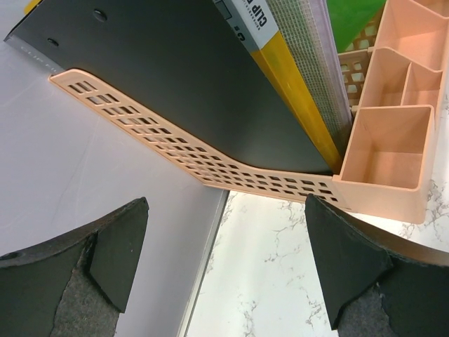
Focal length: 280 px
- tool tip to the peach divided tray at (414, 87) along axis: 191 mm
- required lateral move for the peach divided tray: right
